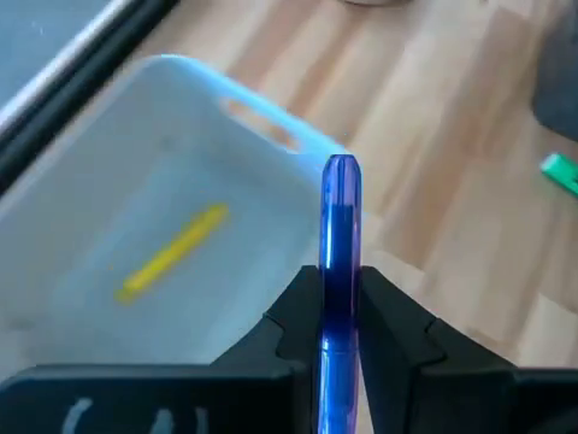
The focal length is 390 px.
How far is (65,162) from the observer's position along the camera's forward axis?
19.8 cm

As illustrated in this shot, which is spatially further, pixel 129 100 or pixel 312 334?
pixel 129 100

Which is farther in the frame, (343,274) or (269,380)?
(343,274)

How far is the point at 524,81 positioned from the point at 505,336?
23.2 centimetres

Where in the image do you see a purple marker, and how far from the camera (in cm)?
[340,229], 9.1 cm

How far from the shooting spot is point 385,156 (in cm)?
30.6

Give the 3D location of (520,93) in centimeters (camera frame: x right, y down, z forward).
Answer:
(21.0, -11.2, 34.1)

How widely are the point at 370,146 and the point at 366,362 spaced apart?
0.801 ft

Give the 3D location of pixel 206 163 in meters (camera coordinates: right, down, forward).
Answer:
(-0.058, -0.038, 0.282)

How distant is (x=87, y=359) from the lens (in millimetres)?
234

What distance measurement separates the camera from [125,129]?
0.741ft

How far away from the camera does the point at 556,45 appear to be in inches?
12.84

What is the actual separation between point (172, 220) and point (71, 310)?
0.266ft

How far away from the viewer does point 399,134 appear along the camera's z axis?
313mm

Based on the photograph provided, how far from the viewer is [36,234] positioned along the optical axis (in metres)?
0.206

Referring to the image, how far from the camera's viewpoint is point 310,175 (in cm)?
23.9

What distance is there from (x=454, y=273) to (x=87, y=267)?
0.251 m
